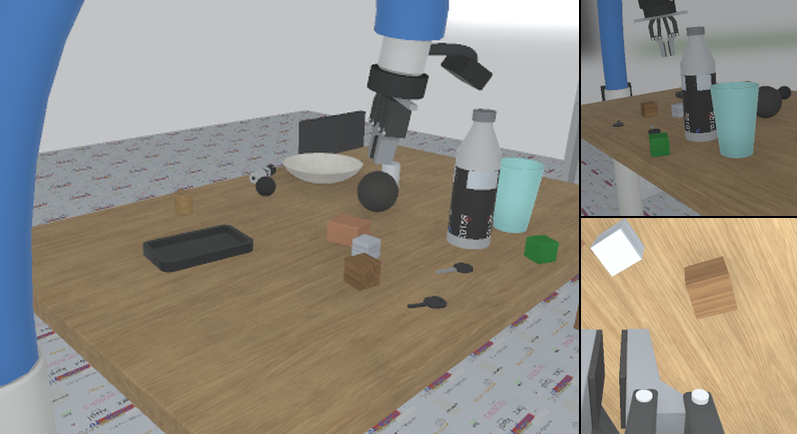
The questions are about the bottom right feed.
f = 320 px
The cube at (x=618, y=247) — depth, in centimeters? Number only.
22
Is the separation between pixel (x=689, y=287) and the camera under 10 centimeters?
No.
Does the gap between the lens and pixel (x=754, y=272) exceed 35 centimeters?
No.
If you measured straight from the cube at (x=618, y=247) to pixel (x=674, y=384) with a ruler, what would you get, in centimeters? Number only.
17
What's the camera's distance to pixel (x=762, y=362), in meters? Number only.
0.32
